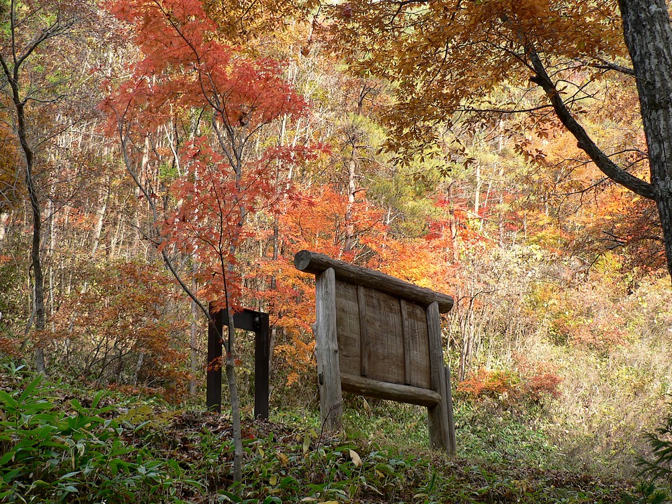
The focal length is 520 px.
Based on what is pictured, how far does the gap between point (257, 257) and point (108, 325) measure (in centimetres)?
534

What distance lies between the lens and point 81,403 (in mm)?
3859

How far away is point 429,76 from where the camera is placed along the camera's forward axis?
6445 millimetres

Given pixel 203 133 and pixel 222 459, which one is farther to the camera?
pixel 203 133

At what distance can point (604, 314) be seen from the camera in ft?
54.9

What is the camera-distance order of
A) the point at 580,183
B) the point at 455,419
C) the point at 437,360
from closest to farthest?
1. the point at 437,360
2. the point at 580,183
3. the point at 455,419

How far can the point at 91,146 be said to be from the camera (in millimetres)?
17172

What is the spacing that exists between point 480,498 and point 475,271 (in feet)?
35.9

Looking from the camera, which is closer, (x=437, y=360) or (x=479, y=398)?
(x=437, y=360)

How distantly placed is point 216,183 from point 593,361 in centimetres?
1373

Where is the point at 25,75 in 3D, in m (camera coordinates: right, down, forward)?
(-7.28, -4.13, 12.09)

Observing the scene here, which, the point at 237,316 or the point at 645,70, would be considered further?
the point at 237,316

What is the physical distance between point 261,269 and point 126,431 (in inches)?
330

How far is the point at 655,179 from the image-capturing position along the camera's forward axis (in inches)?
137

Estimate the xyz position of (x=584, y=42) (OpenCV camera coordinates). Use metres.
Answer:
(2.48, -2.08, 5.14)

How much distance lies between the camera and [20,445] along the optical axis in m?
2.41

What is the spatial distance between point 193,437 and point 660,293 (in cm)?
1728

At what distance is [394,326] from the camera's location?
230 inches

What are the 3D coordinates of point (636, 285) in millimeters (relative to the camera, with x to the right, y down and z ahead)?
(10487, 1183, 18016)

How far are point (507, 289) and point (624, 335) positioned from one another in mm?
4060

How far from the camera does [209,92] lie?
5895mm

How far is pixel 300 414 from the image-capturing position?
424 inches

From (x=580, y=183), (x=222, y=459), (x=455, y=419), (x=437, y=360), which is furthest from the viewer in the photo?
(x=455, y=419)
